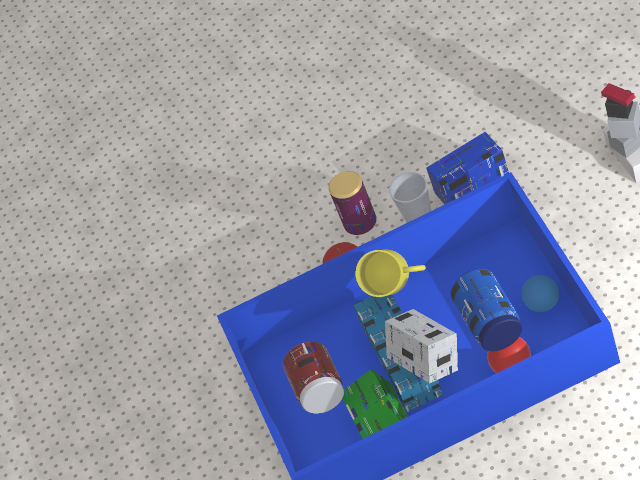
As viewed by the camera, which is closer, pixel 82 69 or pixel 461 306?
pixel 461 306

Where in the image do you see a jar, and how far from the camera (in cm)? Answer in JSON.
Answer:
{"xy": [486, 310], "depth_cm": 320.0}

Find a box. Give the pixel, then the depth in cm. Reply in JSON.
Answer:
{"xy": [421, 345], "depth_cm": 316.7}

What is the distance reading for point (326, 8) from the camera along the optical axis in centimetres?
400.9

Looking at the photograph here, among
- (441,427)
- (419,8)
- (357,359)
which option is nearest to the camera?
(441,427)

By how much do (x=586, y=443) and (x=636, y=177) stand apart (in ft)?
1.867

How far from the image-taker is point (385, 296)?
11.105 ft

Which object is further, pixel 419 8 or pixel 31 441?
pixel 419 8

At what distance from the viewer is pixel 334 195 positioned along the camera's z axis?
351.2 cm

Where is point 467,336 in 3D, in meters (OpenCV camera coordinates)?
(0.266, 0.174, 3.376)

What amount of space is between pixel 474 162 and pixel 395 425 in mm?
610

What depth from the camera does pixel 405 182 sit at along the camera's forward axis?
3549 millimetres

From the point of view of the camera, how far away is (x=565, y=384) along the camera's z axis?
324.3 cm

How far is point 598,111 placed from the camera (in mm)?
3626

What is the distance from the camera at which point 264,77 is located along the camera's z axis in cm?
393.0

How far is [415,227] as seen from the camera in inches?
134.79

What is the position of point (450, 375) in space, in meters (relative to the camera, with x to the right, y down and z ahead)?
(0.233, 0.241, 3.333)

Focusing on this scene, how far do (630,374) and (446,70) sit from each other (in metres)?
0.854

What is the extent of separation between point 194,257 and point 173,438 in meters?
0.417
